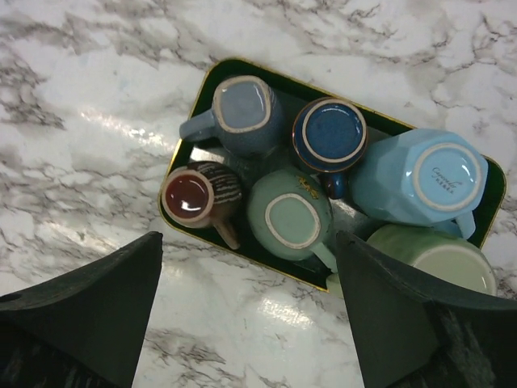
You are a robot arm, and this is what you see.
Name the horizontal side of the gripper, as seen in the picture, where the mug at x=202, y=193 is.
Left.
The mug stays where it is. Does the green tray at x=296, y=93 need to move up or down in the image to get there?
Down.
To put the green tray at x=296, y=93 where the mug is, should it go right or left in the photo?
Left.
